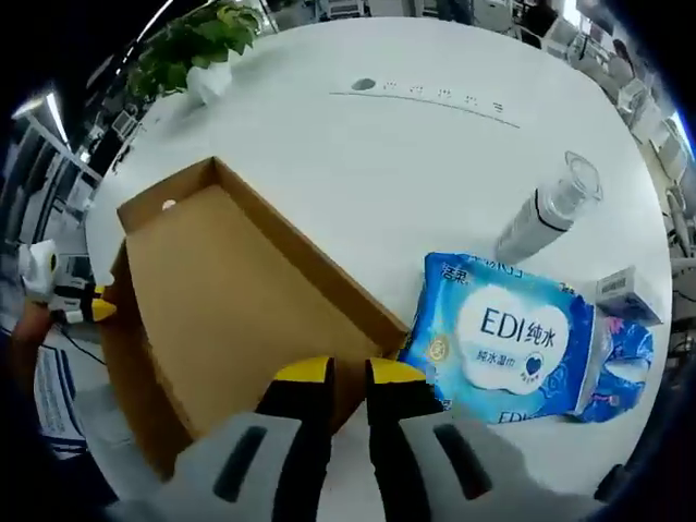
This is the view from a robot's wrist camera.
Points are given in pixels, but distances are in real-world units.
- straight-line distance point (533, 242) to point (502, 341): 2.9 inches
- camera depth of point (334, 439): 6.3 inches
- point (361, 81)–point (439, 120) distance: 6.5 inches
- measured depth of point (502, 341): 5.0 inches
